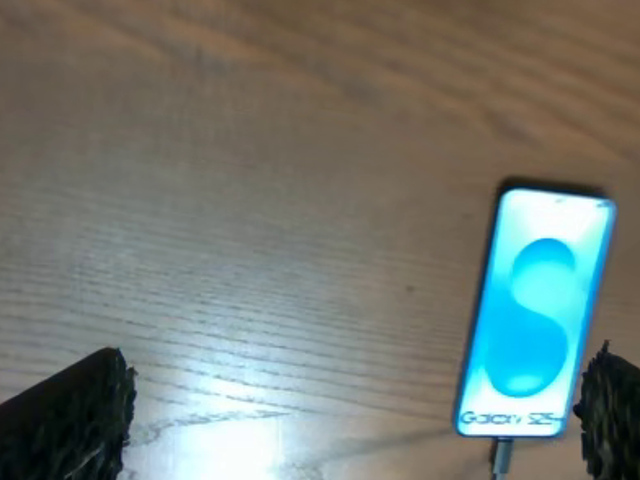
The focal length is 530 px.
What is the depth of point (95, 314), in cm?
26.9
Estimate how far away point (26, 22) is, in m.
0.24
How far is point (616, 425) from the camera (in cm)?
8.3
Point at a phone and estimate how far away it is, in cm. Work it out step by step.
Position in the image: (555, 217)
Endpoints: (508, 436), (560, 185)
Apparent size = √((560 − 508)² + (436 − 185)²) = 256 px
Physical size ≈ 15.9 cm
Distance = focal length × physical size / apparent size = 530 × 15.9 / 256 = 32.9 cm
